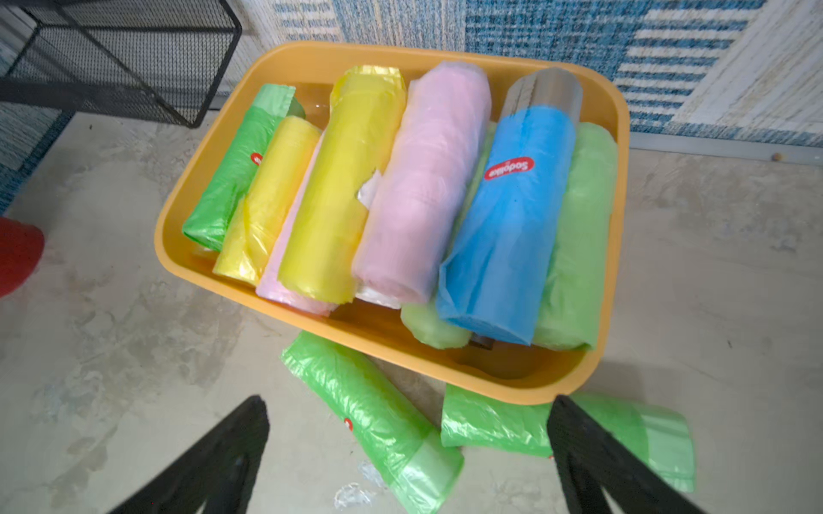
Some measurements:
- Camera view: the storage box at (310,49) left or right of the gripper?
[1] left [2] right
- 1
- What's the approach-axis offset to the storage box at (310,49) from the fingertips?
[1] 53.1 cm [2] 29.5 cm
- 2
